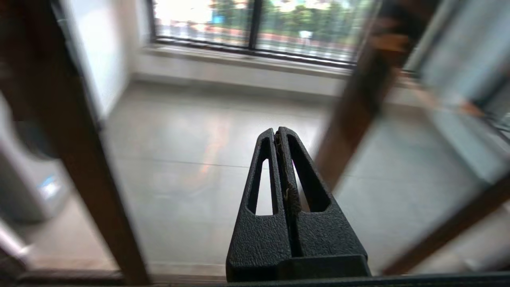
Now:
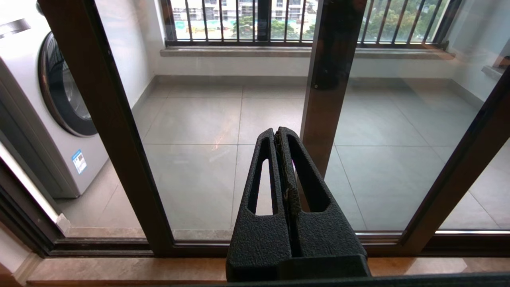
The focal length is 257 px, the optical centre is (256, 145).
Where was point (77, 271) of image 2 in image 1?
out of view
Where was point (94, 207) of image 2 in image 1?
[63, 234]
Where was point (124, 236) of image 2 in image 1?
[96, 268]
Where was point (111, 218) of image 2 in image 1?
[83, 245]
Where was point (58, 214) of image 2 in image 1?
[23, 248]
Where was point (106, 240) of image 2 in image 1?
[77, 274]
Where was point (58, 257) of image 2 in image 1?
out of view
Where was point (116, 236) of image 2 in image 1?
[89, 269]
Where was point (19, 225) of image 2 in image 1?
out of view
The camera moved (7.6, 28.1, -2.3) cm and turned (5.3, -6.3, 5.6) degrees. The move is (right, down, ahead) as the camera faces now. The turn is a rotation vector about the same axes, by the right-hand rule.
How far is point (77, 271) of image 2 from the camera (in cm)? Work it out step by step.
In image 1: out of view, so can't triangulate
Depth ≈ 97.0 cm
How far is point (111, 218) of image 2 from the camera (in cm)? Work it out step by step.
In image 1: (83, 245)
Lens distortion: small
Corrected for the turn = (83, 245) rotated by (-5.3, 6.3, -5.6) degrees = (126, 281)
Shift in y = 281 − 218 = 63 px
Pixels from centre = 281 − 145 = 136 px
Depth = (focal length × move down − pixels from centre × move ahead) / shift = (257 × 28.1 − 136 × (-2.3)) / 63 = (7221.7 − (-312.8)) / 63 = 7534.5 / 63 = 119.6 cm
